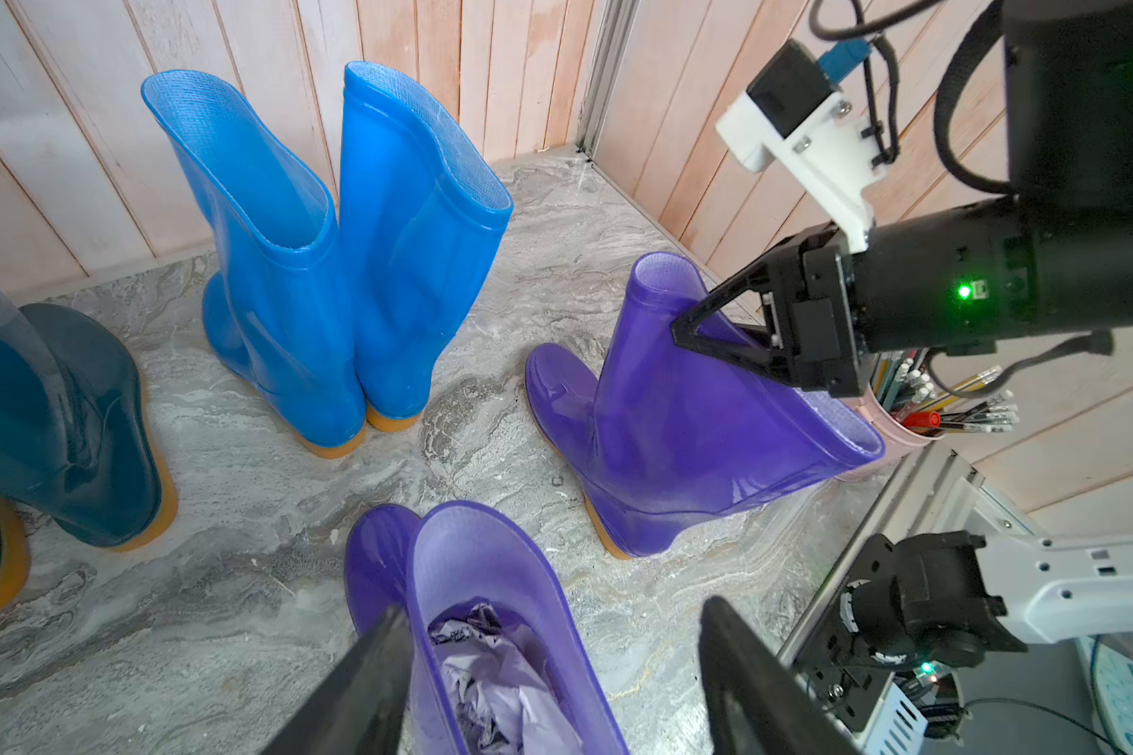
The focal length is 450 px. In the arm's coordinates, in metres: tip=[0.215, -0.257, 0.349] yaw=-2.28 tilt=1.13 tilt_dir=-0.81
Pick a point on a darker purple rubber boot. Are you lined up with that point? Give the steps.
Darker purple rubber boot: pixel (444, 561)
Where the gripper would land if lowered straight down: (492, 676)
Error right in the picture ~ -0.028 m
Error up in the picture ~ 0.038 m
Picture right, in the arm's axes = (cos(yaw), sin(yaw)) = (cos(-2.28), sin(-2.28)) = (-0.651, -0.759)
Picture up, in the arm's axes = (-sin(yaw), cos(yaw)) = (0.759, -0.651)
Move = error right * picture right + error up * picture up = -0.028 * (-0.651, -0.759) + 0.038 * (0.759, -0.651) = (0.047, -0.003) m
Goal = tip + move = (0.215, -0.257) + (0.047, -0.003) = (0.262, -0.260) m
Distance to move = sqrt(0.047**2 + (-0.003)**2) = 0.047 m
Lined up (within 0.02 m)? 0.047 >= 0.02, so no
